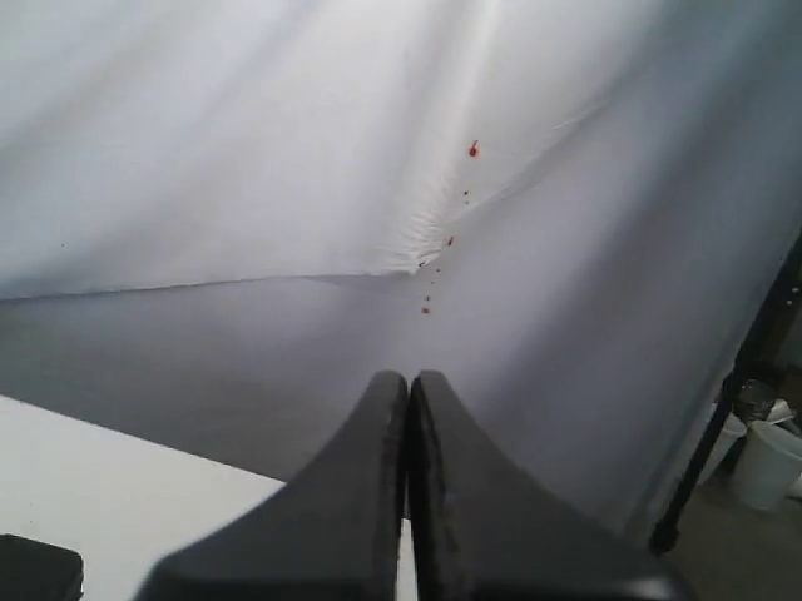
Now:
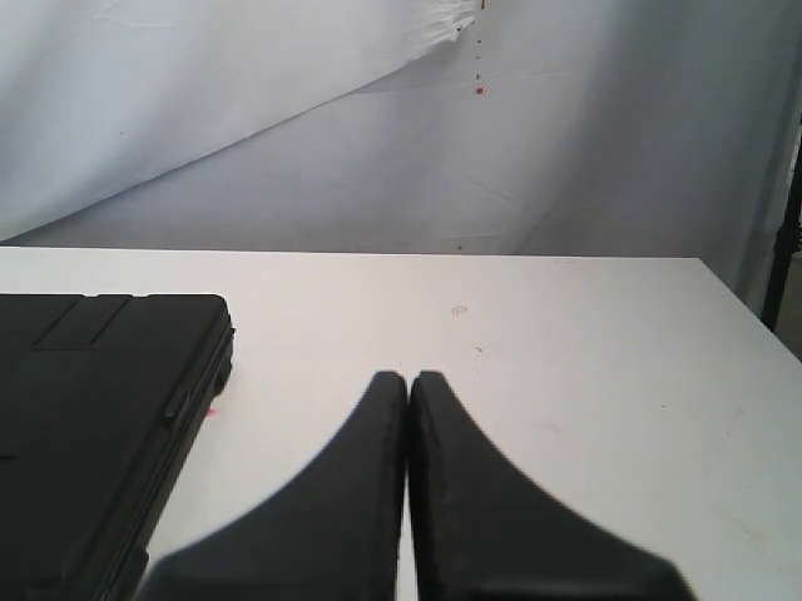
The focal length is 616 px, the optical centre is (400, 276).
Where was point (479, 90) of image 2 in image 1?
[425, 310]
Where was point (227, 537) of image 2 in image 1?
on the gripper
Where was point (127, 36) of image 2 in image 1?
[102, 164]
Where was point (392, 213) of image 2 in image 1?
[309, 392]
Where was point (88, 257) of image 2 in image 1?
out of view
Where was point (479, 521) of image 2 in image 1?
on the gripper
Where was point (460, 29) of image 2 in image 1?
[422, 265]
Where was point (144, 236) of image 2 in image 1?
[49, 342]
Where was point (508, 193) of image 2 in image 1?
hidden
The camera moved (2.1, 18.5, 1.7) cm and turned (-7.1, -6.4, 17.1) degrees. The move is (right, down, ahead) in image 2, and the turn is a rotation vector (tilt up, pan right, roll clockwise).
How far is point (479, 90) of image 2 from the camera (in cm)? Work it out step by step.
Match in image 1: (425, 310)
Lens distortion: small
With the camera's turn undone = (425, 310) rotated by (7.1, 6.4, -17.1) degrees = (491, 215)
Shift in y = 215 - 90 = 125 px
Pixels from centre = 215 - 276 = -61 px
Depth = (focal length * move down - pixels from centre * move ahead) / shift = (616 * 18.5 - (-61) * 1.7) / 125 = (11396 - (-103.7)) / 125 = 11499.7 / 125 = 92.0 cm
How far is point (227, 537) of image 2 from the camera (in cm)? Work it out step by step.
Match in image 1: it moves with the camera, so can't triangulate
Estimated depth: about 6.2 cm
